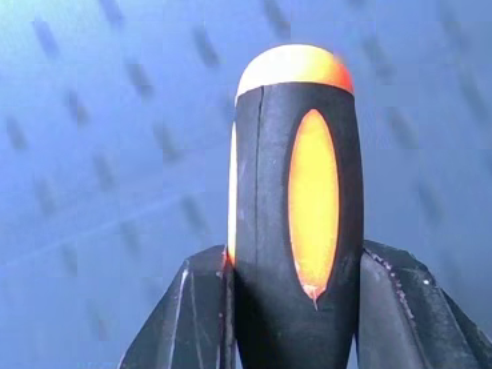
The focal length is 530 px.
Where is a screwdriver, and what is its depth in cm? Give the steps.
Position in the image: (295, 227)
Endpoints: (235, 272), (358, 275)
Span in the image = √((358 − 235)² + (275 − 272)²) = 123 px
True span ≈ 2.0 cm
Distance = focal length × true span / span in the image = 530 × 2.0 / 123 = 8.6 cm
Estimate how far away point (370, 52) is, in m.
0.168
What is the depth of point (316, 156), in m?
0.087
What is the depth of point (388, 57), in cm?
16.7
